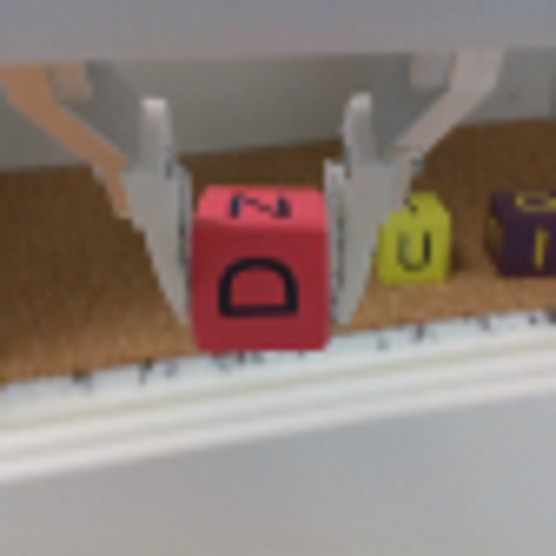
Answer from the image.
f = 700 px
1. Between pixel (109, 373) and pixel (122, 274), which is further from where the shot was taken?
Pixel (122, 274).
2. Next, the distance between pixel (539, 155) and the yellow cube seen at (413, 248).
Approximately 7.9 in.
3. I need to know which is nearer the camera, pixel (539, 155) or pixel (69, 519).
Pixel (69, 519).
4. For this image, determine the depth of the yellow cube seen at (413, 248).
Approximately 13.5 in.
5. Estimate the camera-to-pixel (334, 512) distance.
Approximately 11.8 in.
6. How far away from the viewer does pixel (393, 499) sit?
Approximately 11.9 in.
